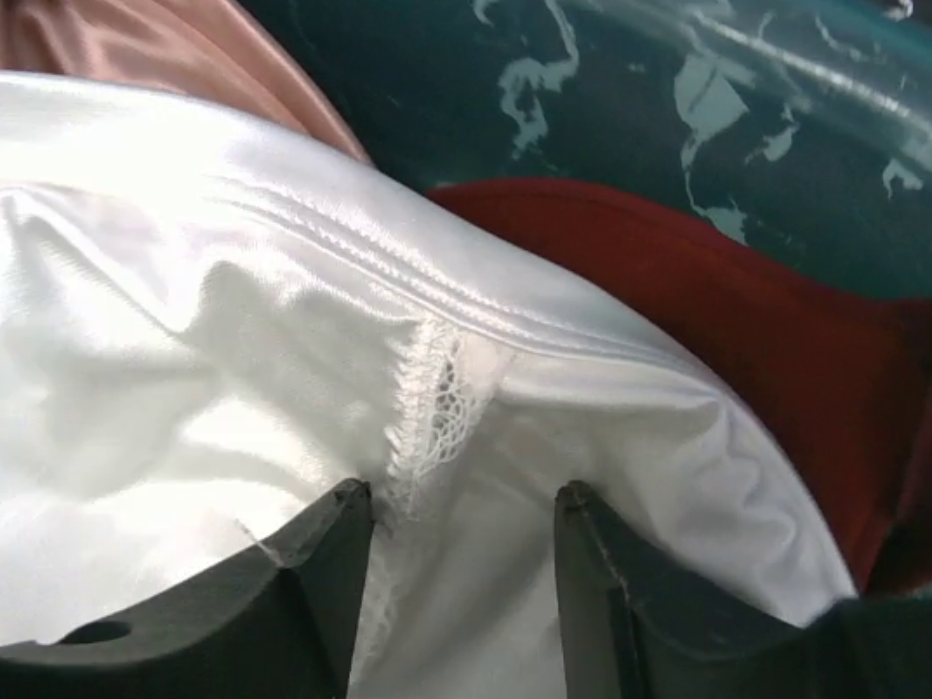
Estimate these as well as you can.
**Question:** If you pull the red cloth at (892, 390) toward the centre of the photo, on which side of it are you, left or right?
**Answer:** left

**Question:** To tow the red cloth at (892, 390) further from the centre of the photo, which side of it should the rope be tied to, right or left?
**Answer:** right

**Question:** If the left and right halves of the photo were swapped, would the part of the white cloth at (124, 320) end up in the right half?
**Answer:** yes

